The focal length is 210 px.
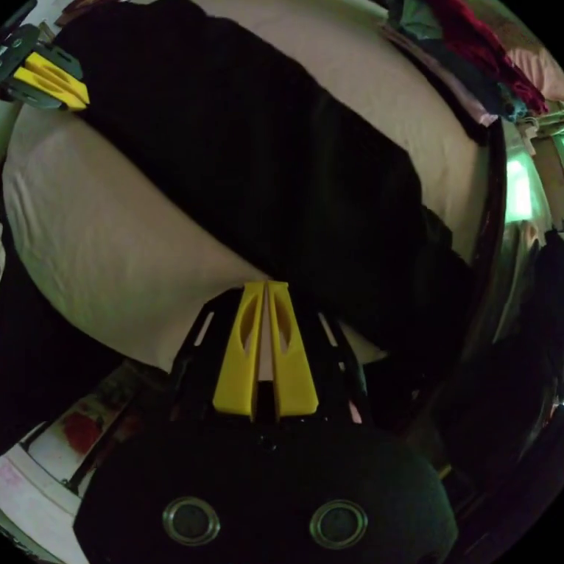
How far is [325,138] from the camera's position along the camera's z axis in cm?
18.8

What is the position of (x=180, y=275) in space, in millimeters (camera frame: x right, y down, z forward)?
(-101, -7, 188)

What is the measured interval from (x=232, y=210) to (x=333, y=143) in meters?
0.131

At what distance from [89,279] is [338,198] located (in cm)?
28.4

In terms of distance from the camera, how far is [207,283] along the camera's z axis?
0.193 meters

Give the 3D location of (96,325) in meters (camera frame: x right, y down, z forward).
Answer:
(-0.213, 0.050, 0.173)

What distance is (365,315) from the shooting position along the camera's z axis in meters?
0.213

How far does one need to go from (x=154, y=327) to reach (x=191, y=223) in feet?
0.376

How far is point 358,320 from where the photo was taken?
0.700ft

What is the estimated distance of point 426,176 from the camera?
234 millimetres

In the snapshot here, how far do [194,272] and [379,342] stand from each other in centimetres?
21.8

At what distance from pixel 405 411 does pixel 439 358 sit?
3.40 inches

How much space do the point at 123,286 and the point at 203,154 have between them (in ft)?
0.527

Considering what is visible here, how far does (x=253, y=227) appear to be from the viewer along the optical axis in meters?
0.190

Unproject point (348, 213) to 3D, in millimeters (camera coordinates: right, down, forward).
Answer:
(68, -69, 197)

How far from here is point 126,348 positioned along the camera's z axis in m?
0.183

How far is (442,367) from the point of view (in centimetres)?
21.8

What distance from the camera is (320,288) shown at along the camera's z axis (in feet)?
0.665
